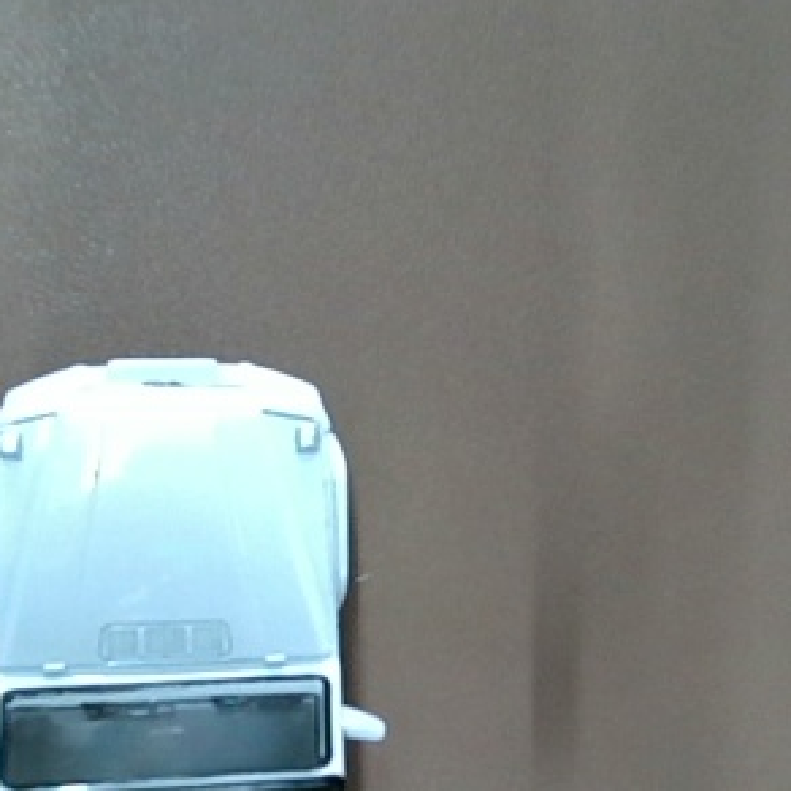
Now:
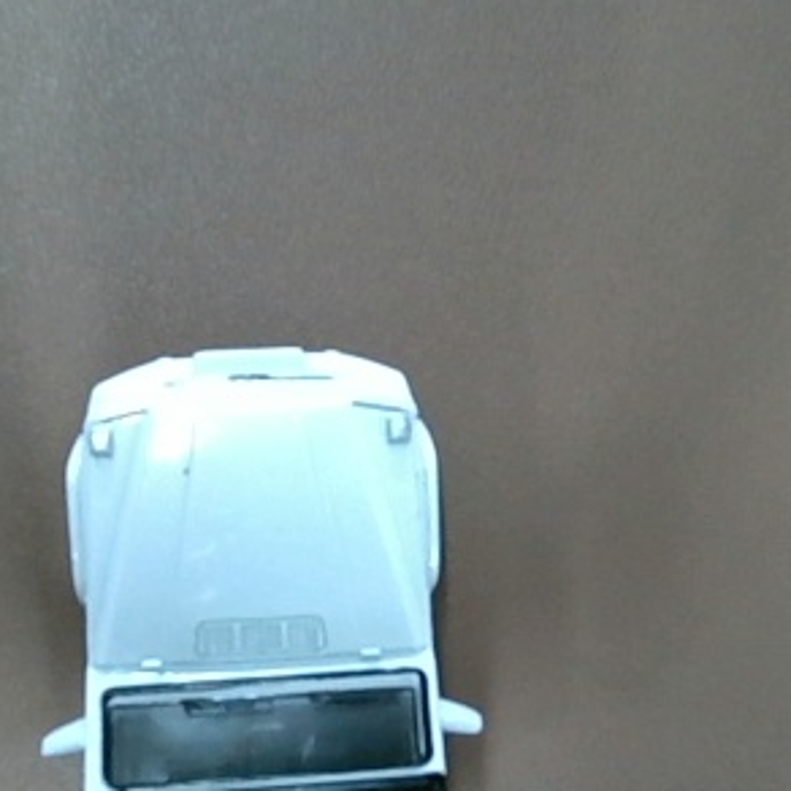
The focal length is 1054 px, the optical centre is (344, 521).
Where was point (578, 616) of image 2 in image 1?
[587, 763]
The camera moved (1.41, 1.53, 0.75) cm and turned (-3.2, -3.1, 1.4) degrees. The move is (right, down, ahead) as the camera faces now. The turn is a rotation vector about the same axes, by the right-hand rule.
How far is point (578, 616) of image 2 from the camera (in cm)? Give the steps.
Match in image 1: (587, 763)
Lens distortion: small
Corrected for the turn = (587, 763) rotated by (3.2, 3.1, -1.4) degrees = (650, 698)
Disparity in y = 698 − 616 = 82 px
Pixels from centre = 698 − 521 = 177 px
Depth = (focal length × move down − pixels from centre × move ahead) ÷ disparity = (1054 × 1.53 − 177 × 0.75) ÷ 82 = (1612.62 − 132.75) ÷ 82 = 1479.87 ÷ 82 = 18.0 cm
